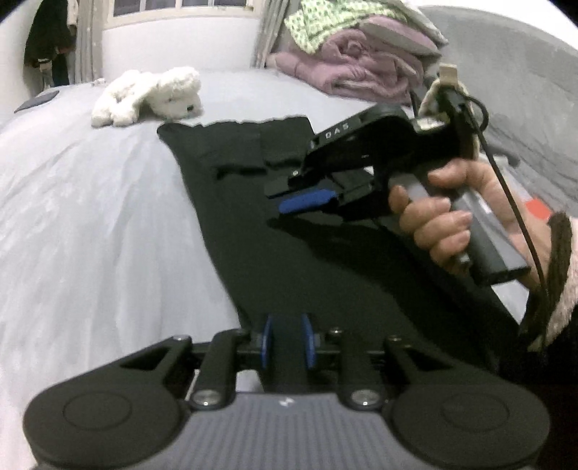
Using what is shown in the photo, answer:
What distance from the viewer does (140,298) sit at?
0.185 m

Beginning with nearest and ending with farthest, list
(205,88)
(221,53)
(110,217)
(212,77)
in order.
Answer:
1. (110,217)
2. (205,88)
3. (212,77)
4. (221,53)

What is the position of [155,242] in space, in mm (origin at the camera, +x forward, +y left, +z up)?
(230, 121, 13)

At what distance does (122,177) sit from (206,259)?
0.647 feet

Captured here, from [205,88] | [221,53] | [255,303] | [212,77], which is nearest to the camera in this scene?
[255,303]

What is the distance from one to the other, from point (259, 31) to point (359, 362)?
2.472m

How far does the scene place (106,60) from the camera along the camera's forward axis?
1.457 metres

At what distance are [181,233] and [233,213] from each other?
5.6 centimetres

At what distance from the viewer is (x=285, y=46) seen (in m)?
1.775

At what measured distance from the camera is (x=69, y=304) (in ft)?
0.541

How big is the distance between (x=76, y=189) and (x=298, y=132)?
1.246 feet

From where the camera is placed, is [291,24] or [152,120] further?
[291,24]

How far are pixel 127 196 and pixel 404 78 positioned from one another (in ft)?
3.781

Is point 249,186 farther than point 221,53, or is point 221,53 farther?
point 221,53

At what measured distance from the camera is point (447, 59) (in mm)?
783

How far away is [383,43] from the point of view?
777mm

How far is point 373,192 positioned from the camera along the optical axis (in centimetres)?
21.1

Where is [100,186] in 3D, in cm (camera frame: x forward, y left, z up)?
(28.0, 23.7, 8.8)

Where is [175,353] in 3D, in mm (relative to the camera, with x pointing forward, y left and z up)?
(84, 38, -34)

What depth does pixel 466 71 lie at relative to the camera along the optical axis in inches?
28.31

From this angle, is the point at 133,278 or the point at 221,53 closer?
the point at 133,278

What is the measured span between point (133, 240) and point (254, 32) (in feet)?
7.937

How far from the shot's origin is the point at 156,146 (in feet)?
1.226
